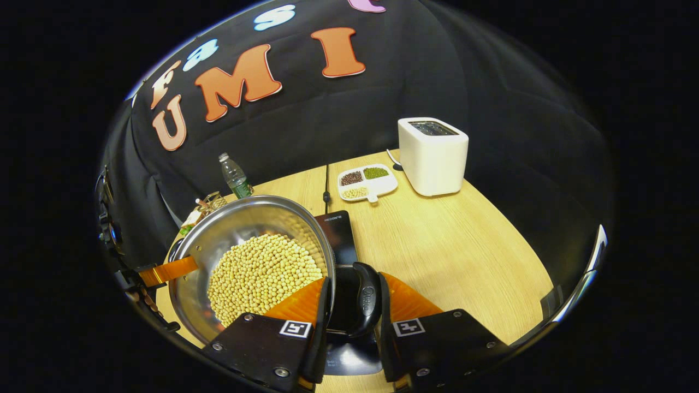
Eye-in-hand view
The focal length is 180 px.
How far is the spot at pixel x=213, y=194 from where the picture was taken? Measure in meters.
The camera is 0.476 m from the spot at pixel x=213, y=194.
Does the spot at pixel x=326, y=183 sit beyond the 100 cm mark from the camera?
No.
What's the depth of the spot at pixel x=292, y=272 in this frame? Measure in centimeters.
Maybe 18.7 cm.
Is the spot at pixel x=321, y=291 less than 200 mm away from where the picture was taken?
Yes.
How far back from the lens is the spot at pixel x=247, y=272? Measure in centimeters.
It's about 19.1 cm away.
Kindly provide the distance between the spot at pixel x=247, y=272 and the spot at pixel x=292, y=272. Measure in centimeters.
7.3 cm or so.
